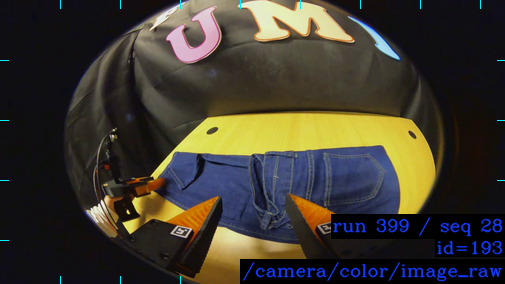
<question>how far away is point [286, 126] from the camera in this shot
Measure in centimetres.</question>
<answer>41.9</answer>
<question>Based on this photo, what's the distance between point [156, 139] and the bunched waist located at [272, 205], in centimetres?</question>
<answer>81.8</answer>
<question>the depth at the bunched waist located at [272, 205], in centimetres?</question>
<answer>19.4</answer>
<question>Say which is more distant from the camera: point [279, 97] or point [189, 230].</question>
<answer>point [279, 97]</answer>
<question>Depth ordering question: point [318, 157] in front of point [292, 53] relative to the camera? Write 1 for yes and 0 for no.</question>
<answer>1</answer>
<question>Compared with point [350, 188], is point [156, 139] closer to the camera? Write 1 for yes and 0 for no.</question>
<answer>0</answer>
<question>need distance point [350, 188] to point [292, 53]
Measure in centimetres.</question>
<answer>42.9</answer>
